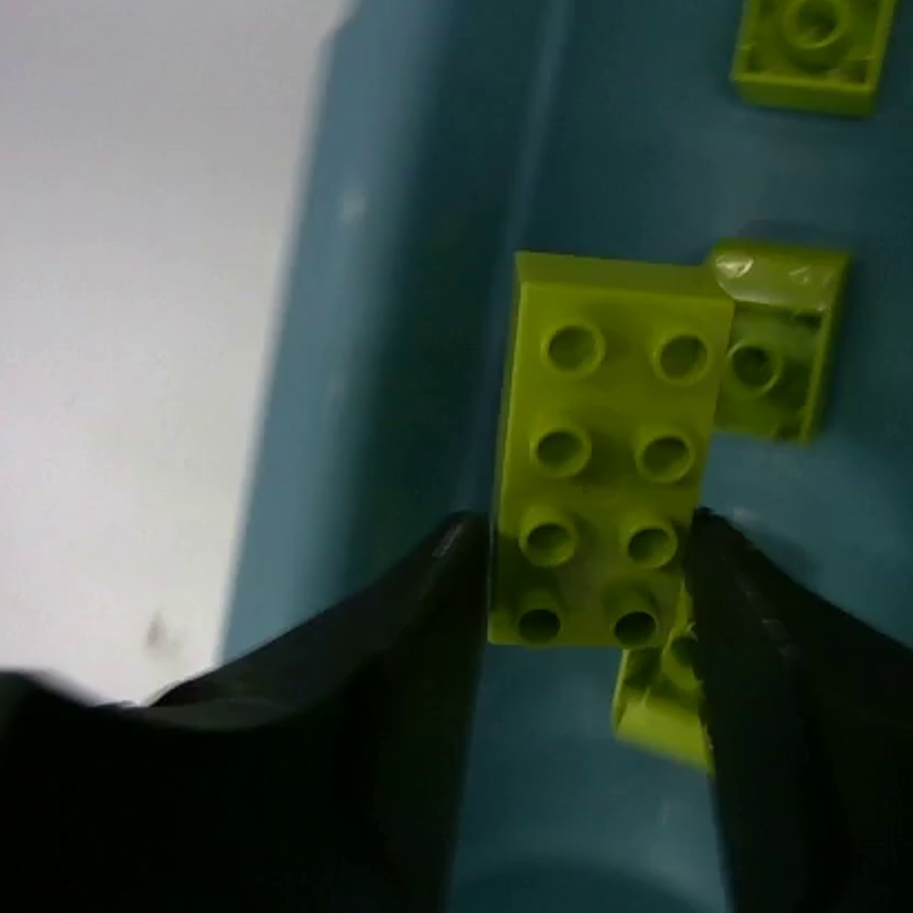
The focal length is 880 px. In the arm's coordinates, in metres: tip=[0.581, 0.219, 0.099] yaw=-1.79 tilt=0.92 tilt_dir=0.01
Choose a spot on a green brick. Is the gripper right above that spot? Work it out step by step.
Green brick: at (785, 286)
Where the gripper would land: (584, 533)
Gap right in the image ≈ 0.029 m
Gap up in the image ≈ 0.050 m
Image right, in the arm's axes = (cos(yaw), sin(yaw)) = (cos(-1.79), sin(-1.79)) = (-0.217, -0.976)
Image up, in the arm's axes = (-sin(yaw), cos(yaw)) = (0.976, -0.217)
Move = gap right × image right + gap up × image up = 0.029 × (-0.217, -0.976) + 0.050 × (0.976, -0.217) = (0.043, -0.039) m
New position = tip + move = (0.581, 0.219) + (0.043, -0.039) = (0.624, 0.180) m
Distance to move = √(0.043² + (-0.039)²) = 0.058 m
Lined up (within 0.02 m)? 0.058 ≥ 0.02, so no
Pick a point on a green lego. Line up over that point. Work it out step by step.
Green lego: at (821, 3)
Where the gripper would land: (584, 533)
Gap right in the image ≈ 0.038 m
Gap up in the image ≈ 0.113 m
Image right, in the arm's axes = (cos(yaw), sin(yaw)) = (cos(-1.79), sin(-1.79)) = (-0.217, -0.976)
Image up, in the arm's axes = (-sin(yaw), cos(yaw)) = (0.976, -0.217)
Move = gap right × image right + gap up × image up = 0.038 × (-0.217, -0.976) + 0.113 × (0.976, -0.217) = (0.102, -0.062) m
New position = tip + move = (0.581, 0.219) + (0.102, -0.062) = (0.683, 0.157) m
Distance to move = √(0.102² + (-0.062)²) = 0.119 m
Lined up to begin with (within 0.02 m)? 0.119 ≥ 0.02, so no
